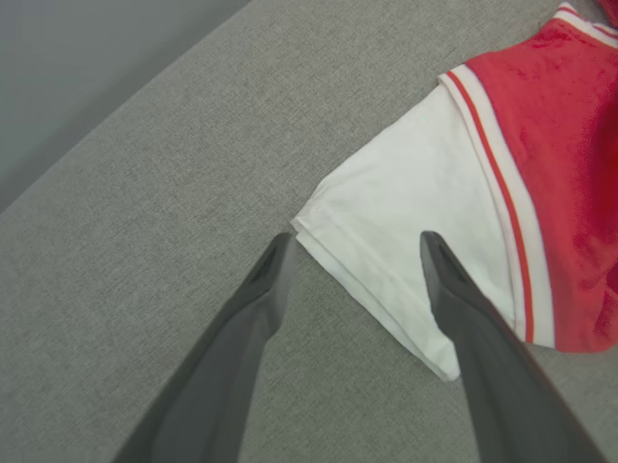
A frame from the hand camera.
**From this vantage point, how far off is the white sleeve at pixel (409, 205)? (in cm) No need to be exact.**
17 cm

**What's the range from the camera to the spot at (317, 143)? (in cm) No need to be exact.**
19 cm

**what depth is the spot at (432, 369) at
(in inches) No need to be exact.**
6 in

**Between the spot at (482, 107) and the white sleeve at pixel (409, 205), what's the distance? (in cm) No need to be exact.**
7 cm

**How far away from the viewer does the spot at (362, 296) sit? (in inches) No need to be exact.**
7 in

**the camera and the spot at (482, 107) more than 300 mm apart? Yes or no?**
no

